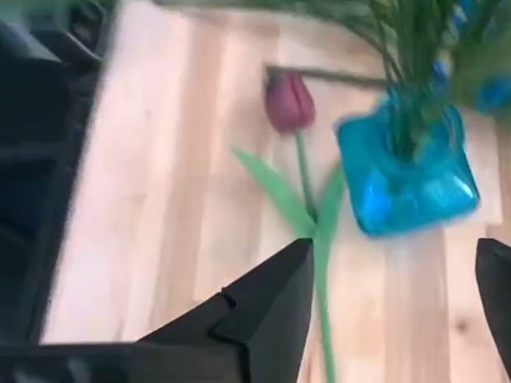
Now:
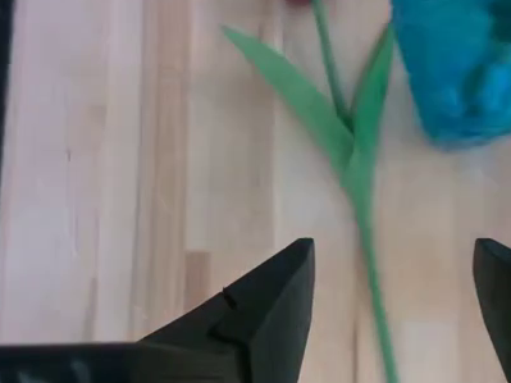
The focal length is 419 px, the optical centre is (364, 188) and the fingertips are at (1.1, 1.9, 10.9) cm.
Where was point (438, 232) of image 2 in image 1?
[372, 297]
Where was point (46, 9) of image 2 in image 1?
[112, 126]
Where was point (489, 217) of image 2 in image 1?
[410, 288]
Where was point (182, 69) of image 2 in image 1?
[203, 173]
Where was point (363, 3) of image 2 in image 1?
[329, 136]
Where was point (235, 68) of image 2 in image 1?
[239, 175]
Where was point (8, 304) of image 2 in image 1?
[56, 336]
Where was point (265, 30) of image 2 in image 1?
[262, 150]
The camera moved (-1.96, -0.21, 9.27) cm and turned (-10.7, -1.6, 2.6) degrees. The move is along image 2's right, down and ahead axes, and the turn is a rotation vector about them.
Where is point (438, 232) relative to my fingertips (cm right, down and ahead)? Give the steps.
Same point in image 1: (372, 297)
Lens distortion: small
With the camera's turn undone = (372, 297) rotated by (10.7, 1.6, -2.6) degrees = (386, 216)
Disparity in x = 386 - 438 = -52 px
Pixels from centre = 386 - 364 = 22 px
Depth = (focal length * move right - pixels from centre * move ahead) / disparity = (419 * (-1.96) - 22 * 9.27) / (-52) = (-821.24 - 203.94) / (-52) = -1025.18 / (-52) = 19.7 cm
Right of the camera = (x - centre x) * depth / focal length = (438 - 364) * 19.7 / 419 = 3.5 cm
Down from the camera = (y - centre y) * depth / focal length = (232 - 188) * 19.7 / 419 = 2.1 cm
From the fingertips = (right, down, depth) - fingertips = (3.5, 2.1, 19.7) - (1.1, 1.9, 10.9) = (2.4, 0.2, 8.8) cm
Between the fingers? no
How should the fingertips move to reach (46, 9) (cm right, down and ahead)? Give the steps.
Same point in image 1: (112, 126)
Lens distortion: small
With the camera's turn undone = (112, 126) rotated by (10.7, 1.6, -2.6) degrees = (113, 56)
Disparity in x = 113 - 46 = 67 px
Pixels from centre = 113 - 364 = -251 px
Depth = (focal length * move right - pixels from centre * move ahead) / disparity = (419 * (-1.96) - (-251) * 9.27) / 67 = (-821.24 - (-2326.77)) / 67 = 1505.53 / 67 = 22.5 cm
Right of the camera: about -17.3 cm
Down from the camera: about -9.7 cm
From the fingertips = (right, down, depth) - fingertips = (-17.3, -9.7, 22.5) - (1.1, 1.9, 10.9) = (-18.4, -11.6, 11.6) cm
Between the fingers? no
